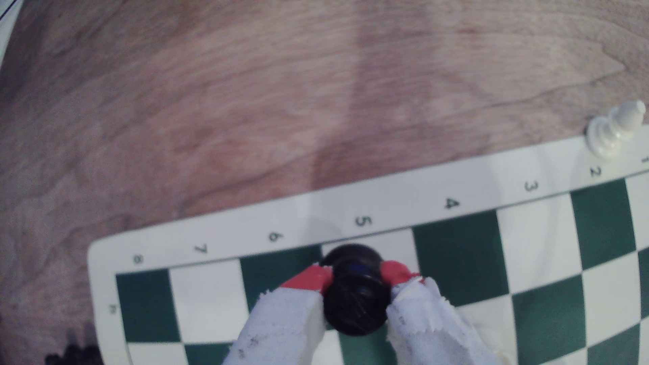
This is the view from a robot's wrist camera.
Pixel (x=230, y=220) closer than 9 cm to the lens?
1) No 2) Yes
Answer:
1) No
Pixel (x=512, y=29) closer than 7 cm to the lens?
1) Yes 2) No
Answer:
2) No
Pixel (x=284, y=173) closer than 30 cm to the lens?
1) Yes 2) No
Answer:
1) Yes
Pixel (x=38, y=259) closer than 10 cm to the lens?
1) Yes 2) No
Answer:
2) No
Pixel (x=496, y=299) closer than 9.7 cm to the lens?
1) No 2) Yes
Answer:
1) No
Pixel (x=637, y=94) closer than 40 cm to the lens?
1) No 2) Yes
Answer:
2) Yes
